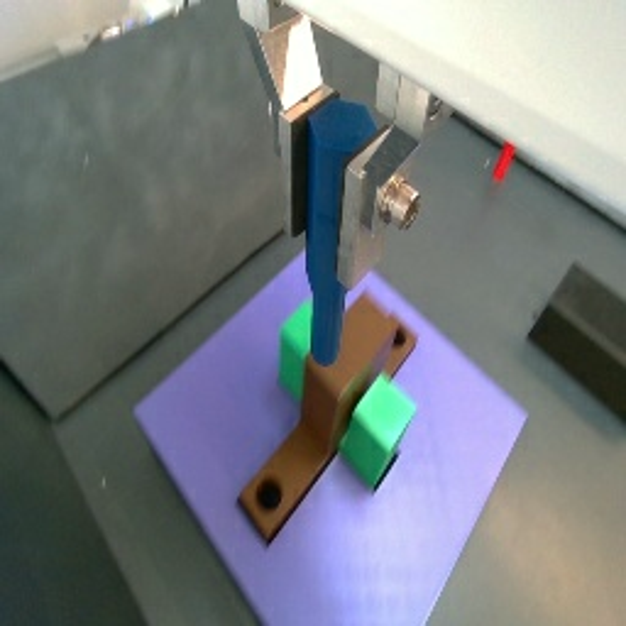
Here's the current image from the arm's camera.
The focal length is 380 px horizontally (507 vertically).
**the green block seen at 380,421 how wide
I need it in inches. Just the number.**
1.2

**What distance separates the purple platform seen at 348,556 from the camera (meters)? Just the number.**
0.262

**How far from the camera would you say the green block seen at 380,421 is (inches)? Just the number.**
9.8

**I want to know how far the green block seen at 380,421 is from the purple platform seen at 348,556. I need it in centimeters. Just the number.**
7.6

